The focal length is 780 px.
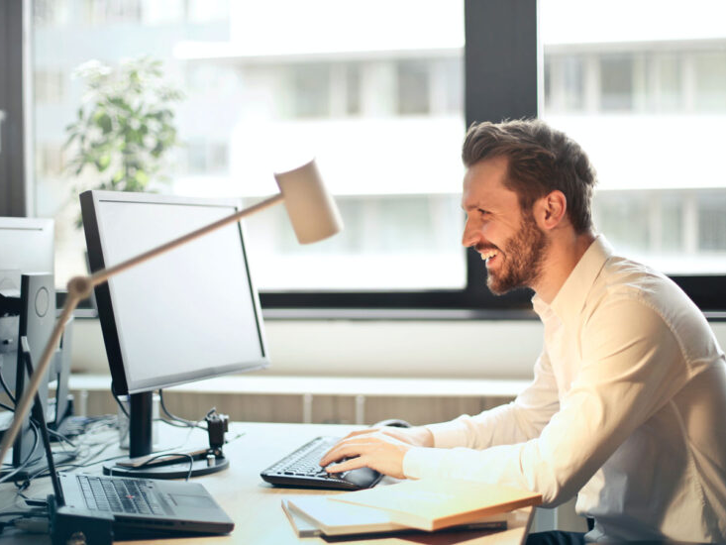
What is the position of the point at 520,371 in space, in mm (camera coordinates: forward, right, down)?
(2639, 533, 333)

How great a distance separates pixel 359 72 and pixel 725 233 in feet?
4.64

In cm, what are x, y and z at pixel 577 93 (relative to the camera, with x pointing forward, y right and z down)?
(275, 76, -63)

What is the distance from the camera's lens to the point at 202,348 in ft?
5.07

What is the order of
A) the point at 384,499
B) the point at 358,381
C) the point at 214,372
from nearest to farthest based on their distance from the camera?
1. the point at 384,499
2. the point at 214,372
3. the point at 358,381

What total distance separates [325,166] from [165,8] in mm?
879

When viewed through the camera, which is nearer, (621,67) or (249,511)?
(249,511)

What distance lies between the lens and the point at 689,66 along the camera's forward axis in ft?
8.85

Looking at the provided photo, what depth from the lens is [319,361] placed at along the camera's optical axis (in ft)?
9.03

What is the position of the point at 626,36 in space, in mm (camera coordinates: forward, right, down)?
(2725, 920, -825)

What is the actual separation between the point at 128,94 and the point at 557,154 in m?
1.92

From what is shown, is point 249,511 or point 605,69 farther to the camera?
point 605,69

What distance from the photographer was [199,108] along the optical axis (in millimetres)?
2966

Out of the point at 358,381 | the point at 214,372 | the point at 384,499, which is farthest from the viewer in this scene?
the point at 358,381

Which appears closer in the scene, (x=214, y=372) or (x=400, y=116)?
(x=214, y=372)

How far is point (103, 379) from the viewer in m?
2.69

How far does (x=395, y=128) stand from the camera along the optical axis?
287 centimetres

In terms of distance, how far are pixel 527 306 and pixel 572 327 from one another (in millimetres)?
1293

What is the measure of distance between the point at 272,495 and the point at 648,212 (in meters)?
1.91

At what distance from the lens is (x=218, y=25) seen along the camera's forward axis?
2.96 m

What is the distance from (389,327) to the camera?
8.87 feet

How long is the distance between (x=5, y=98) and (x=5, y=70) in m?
0.11

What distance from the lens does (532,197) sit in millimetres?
1503
